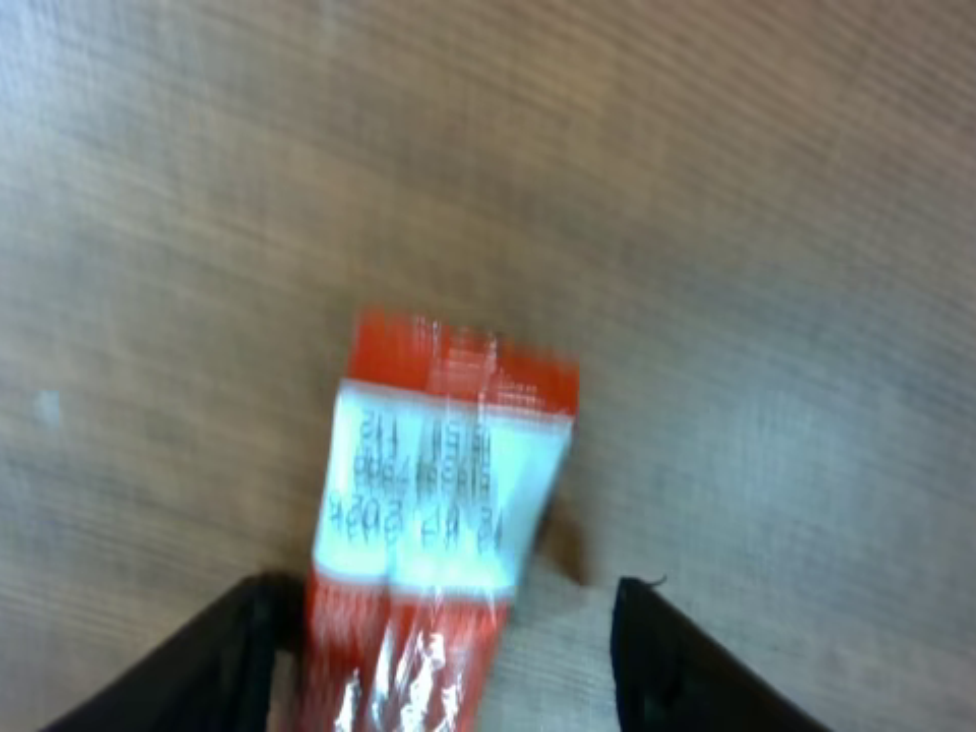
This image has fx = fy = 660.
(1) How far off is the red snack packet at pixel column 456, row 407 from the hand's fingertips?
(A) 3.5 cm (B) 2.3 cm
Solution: (A)
